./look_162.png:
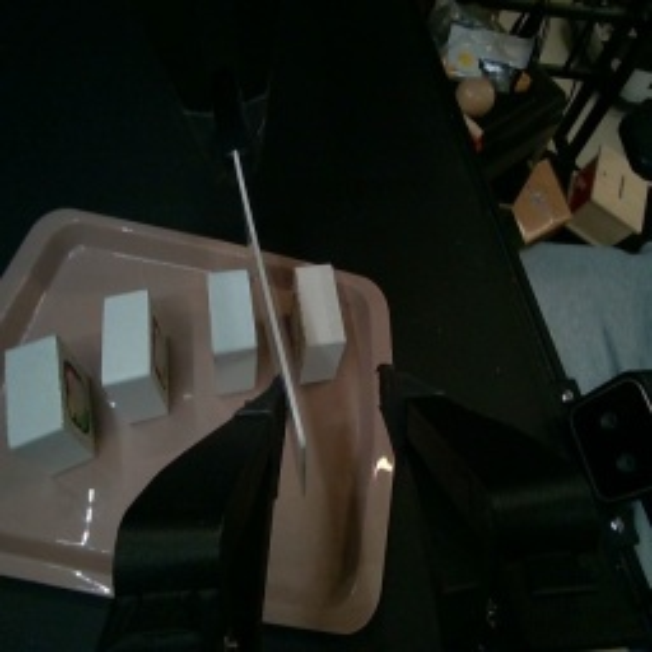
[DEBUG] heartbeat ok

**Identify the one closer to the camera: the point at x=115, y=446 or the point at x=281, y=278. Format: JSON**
{"answer": "point at x=115, y=446"}

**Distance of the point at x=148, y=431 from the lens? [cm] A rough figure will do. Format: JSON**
{"answer_cm": 24}

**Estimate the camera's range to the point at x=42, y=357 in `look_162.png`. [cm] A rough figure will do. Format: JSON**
{"answer_cm": 20}

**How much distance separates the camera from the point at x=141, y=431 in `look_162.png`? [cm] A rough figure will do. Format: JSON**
{"answer_cm": 24}

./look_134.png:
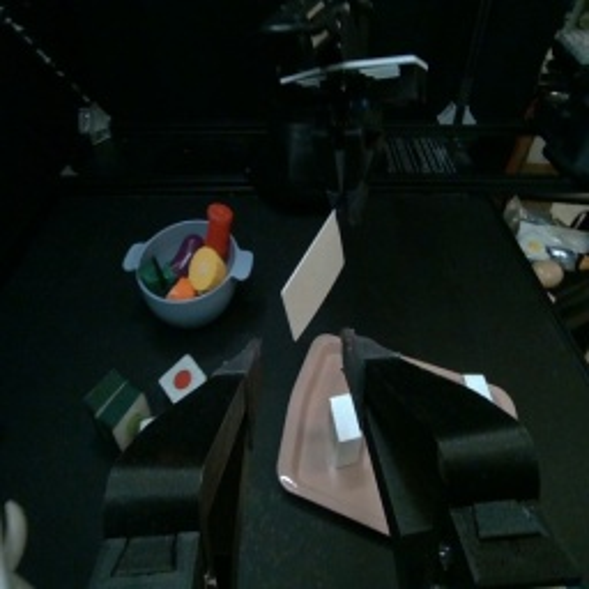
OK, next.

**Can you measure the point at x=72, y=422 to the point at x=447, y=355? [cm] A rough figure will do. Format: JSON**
{"answer_cm": 44}

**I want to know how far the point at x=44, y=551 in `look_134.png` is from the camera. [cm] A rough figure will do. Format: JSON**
{"answer_cm": 32}

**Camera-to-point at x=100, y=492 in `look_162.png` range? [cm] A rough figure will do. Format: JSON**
{"answer_cm": 22}

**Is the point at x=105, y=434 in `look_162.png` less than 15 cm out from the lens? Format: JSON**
{"answer": false}

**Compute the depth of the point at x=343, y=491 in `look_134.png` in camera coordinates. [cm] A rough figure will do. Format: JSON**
{"answer_cm": 34}

